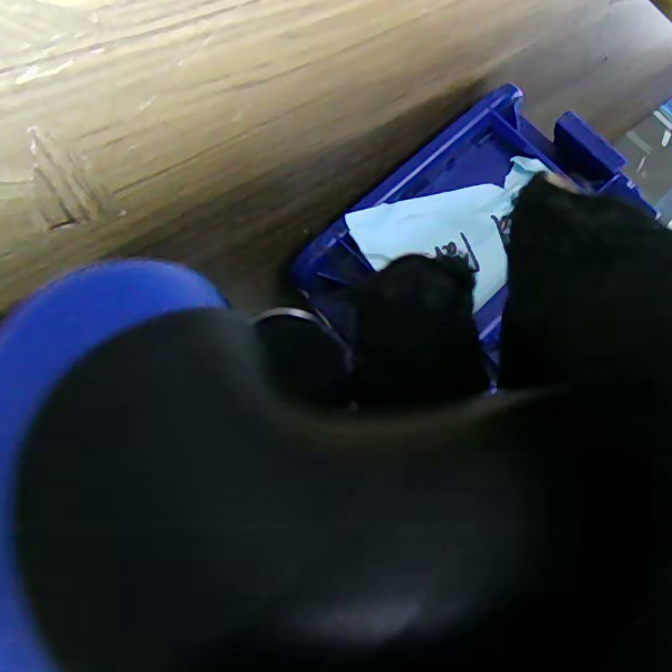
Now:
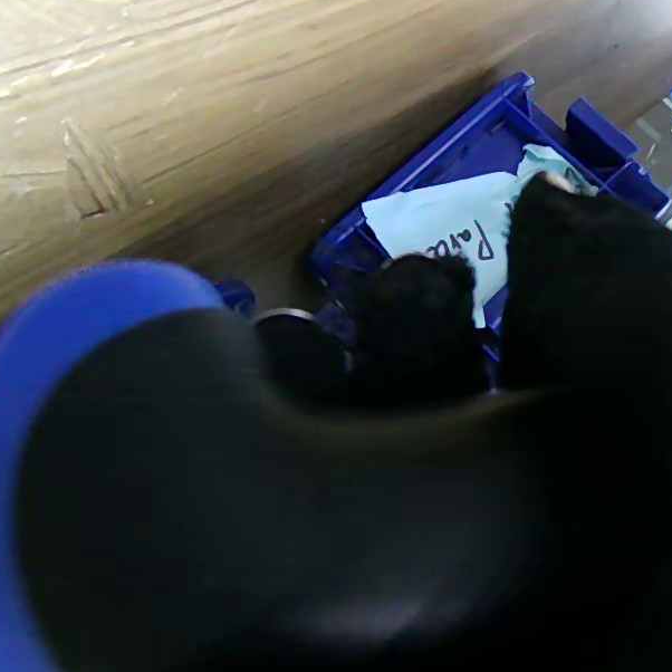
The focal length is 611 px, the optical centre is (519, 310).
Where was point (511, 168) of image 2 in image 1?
[498, 180]
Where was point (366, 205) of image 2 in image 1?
[350, 217]
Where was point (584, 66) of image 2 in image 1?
[573, 79]
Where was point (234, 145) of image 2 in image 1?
[212, 155]
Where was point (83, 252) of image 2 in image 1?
[52, 263]
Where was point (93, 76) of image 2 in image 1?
[61, 83]
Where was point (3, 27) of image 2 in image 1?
out of view
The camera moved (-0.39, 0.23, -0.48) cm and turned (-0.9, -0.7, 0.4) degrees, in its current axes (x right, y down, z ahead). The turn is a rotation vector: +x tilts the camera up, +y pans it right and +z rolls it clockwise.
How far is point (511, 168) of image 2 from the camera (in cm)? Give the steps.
Same point in image 1: (498, 180)
Lens distortion: small
With the camera's turn undone = (498, 180) rotated by (0.9, 0.7, -0.4) degrees = (504, 170)
Disparity in x = 504 - 511 = -7 px, too small to triangulate
Depth ≈ 40.3 cm
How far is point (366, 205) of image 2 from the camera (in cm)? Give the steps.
Same point in image 1: (350, 217)
Lens distortion: small
With the camera's turn undone = (350, 217) rotated by (0.9, 0.7, -0.4) degrees = (357, 209)
Disparity in x = 357 - 366 = -9 px, too small to triangulate
Depth ≈ 35.8 cm
